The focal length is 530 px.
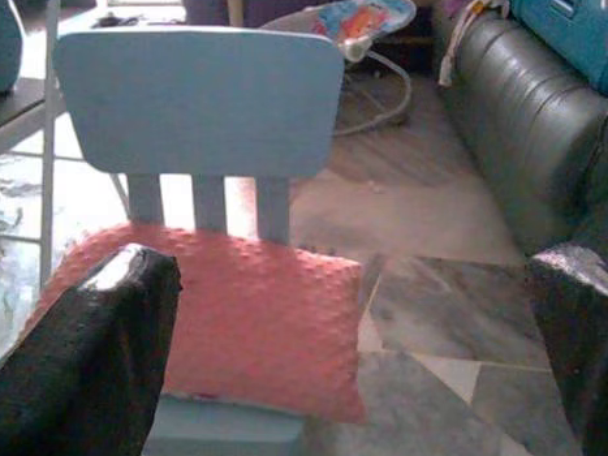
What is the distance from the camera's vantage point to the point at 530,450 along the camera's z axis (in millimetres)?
886

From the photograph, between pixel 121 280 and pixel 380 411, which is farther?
pixel 380 411

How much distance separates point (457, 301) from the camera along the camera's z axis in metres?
1.144

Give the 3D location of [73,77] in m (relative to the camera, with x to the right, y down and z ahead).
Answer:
(-0.286, -0.187, 0.665)

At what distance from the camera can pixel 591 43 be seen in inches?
38.42

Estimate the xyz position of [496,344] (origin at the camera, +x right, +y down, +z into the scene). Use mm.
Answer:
(390, 236, 1055)

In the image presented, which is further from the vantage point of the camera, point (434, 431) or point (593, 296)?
point (434, 431)

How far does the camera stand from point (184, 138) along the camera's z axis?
2.274 ft

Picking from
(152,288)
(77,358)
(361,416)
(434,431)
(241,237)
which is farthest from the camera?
(434,431)

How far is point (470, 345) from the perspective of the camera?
1.052m

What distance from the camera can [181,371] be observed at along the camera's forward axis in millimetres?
601

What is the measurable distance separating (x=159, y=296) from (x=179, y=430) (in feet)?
1.845

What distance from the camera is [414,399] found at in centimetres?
95.9

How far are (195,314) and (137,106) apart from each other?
0.899 feet

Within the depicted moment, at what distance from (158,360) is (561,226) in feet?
3.474

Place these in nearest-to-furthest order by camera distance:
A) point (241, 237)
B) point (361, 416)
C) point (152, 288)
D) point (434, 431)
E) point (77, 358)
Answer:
point (77, 358)
point (152, 288)
point (361, 416)
point (241, 237)
point (434, 431)

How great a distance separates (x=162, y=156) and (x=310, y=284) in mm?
259

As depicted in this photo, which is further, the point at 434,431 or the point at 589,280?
the point at 434,431

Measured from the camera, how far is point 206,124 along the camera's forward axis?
68.3cm

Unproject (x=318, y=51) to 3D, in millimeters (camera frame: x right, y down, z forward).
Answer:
(18, -212, 638)

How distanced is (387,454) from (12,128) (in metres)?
0.867

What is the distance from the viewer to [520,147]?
1091mm

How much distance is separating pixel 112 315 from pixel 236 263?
61.6 cm
